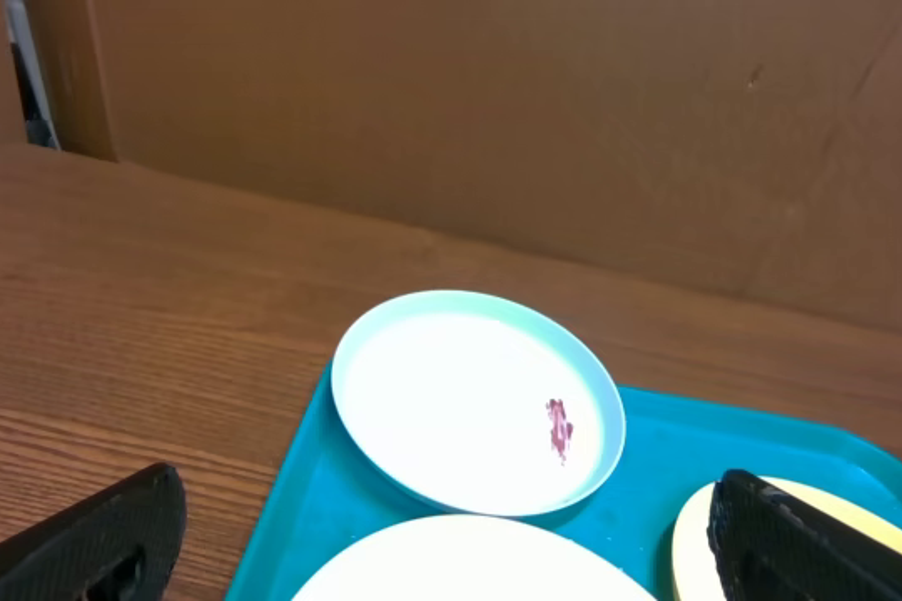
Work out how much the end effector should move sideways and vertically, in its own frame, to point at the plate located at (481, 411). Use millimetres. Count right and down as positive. +22, +147
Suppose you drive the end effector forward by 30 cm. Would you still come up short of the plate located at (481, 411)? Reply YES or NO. NO.
